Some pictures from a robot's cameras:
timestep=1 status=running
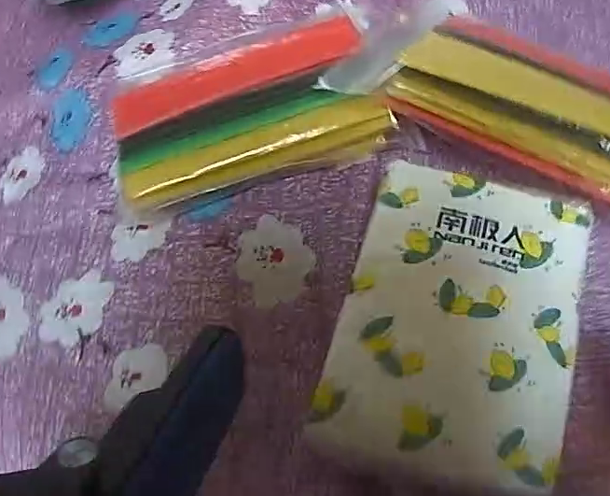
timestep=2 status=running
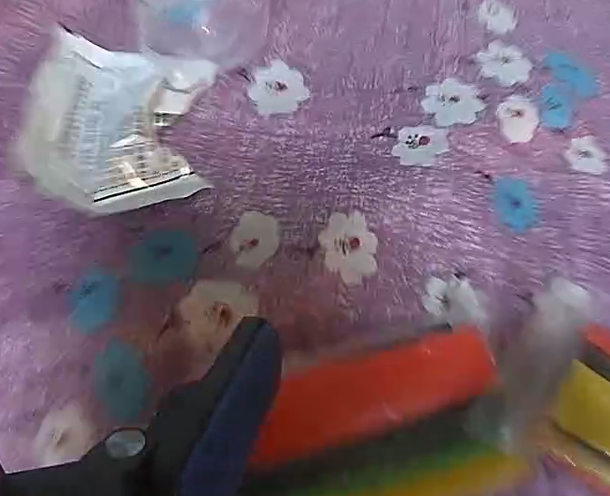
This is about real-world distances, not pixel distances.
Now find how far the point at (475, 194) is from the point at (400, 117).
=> ~0.039 m
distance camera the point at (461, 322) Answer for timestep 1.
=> ~0.117 m
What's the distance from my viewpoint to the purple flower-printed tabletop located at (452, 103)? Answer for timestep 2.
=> ~0.201 m
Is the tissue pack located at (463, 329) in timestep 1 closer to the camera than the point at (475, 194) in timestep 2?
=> yep
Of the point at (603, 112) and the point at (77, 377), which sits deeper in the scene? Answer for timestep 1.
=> the point at (77, 377)
